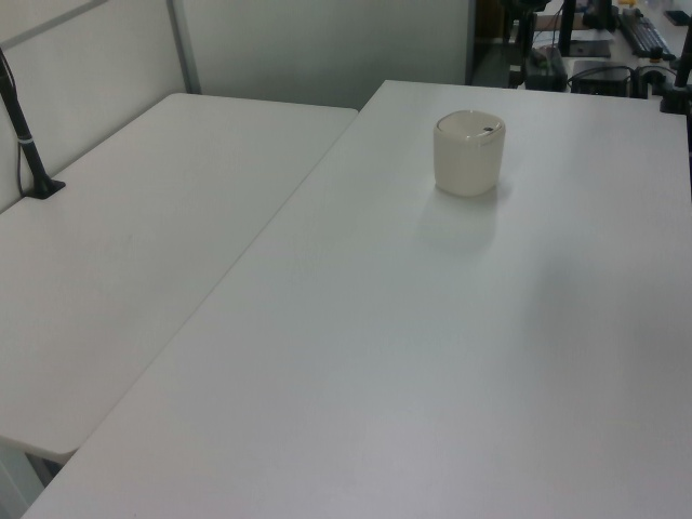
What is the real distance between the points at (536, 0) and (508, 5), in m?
0.04
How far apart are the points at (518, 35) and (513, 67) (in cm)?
6.6
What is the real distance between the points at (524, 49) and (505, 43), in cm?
5.5
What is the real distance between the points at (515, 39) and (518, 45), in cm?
1.1
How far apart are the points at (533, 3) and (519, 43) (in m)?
0.06
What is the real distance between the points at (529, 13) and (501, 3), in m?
0.05
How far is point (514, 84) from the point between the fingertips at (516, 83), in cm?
0.8
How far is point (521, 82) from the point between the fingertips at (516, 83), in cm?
1.4
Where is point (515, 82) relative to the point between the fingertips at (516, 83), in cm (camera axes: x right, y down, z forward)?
-0.6, 0.2, -1.5
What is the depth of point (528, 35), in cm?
98.5
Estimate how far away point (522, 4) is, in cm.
94.4
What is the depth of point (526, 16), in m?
0.96
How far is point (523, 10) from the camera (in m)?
0.95
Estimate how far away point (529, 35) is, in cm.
98.4
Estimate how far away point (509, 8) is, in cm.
95.5
